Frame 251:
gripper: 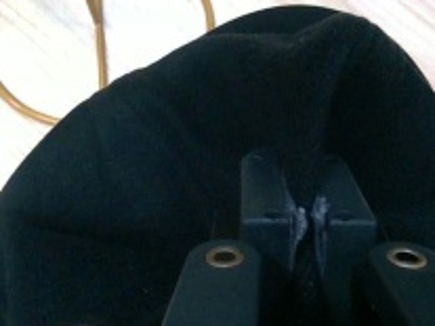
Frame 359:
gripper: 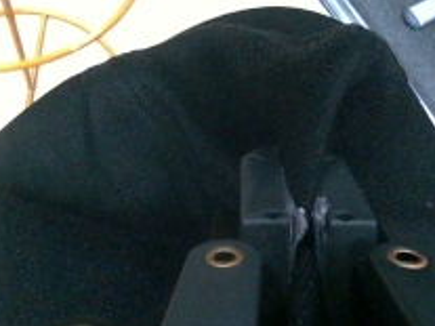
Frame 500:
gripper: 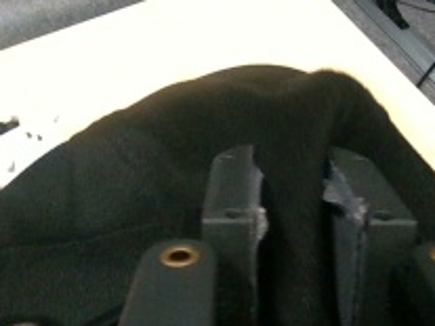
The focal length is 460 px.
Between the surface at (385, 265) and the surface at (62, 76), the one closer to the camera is the surface at (385, 265).
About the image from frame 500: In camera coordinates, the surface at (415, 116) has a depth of 0.442 m.
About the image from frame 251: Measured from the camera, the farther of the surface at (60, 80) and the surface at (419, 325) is the surface at (60, 80).
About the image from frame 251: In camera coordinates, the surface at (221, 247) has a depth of 0.076 m.
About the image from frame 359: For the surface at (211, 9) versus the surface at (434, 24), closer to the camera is the surface at (211, 9).
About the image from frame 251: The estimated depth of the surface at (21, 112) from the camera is 0.295 m.
